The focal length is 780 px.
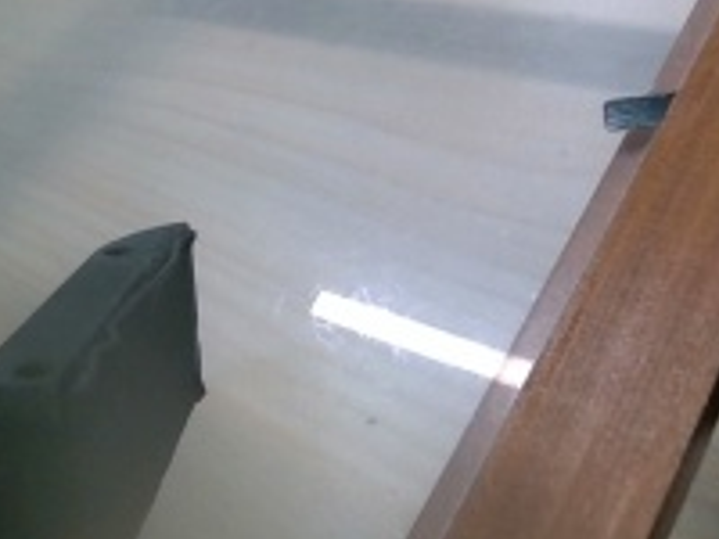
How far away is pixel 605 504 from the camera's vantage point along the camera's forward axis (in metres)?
0.073

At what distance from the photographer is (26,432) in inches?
2.61

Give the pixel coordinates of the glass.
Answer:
(228, 66)

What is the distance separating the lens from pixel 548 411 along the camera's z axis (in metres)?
0.080

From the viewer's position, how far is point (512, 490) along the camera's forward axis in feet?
0.254
